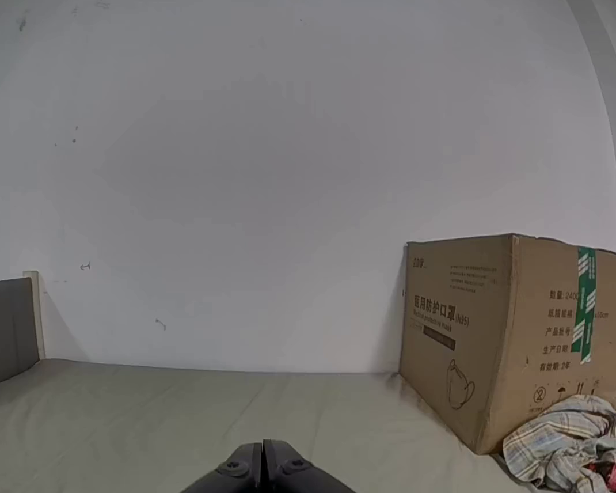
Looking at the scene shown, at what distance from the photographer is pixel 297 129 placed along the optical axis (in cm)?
119.0

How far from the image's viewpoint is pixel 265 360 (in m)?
1.151

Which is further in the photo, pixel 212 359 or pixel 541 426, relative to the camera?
pixel 212 359

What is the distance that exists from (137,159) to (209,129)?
301mm

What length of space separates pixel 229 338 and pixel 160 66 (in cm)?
115.1

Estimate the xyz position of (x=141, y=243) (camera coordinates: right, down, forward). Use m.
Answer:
(-0.621, -0.026, 1.128)

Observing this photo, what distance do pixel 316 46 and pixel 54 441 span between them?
1.570m

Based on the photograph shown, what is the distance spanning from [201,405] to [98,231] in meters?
0.808

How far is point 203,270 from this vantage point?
1.146 meters

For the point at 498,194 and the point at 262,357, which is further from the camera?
the point at 498,194

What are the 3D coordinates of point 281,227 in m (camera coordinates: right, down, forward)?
(-0.093, -0.070, 1.175)

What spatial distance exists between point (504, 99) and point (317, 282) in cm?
120.8

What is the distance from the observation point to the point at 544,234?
1272 millimetres

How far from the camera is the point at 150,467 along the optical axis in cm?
48.1

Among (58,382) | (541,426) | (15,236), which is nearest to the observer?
(541,426)

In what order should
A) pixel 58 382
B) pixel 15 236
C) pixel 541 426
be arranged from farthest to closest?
1. pixel 15 236
2. pixel 58 382
3. pixel 541 426

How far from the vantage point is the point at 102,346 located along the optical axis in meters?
1.093

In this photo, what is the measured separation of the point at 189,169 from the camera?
115.4 cm

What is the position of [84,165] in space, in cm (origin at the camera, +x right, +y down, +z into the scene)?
(-89.2, -37.1, 111.7)

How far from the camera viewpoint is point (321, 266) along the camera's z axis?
3.883ft

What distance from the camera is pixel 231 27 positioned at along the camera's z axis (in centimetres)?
118.8

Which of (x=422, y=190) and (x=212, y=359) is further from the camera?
(x=422, y=190)

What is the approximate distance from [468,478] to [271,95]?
1326 mm
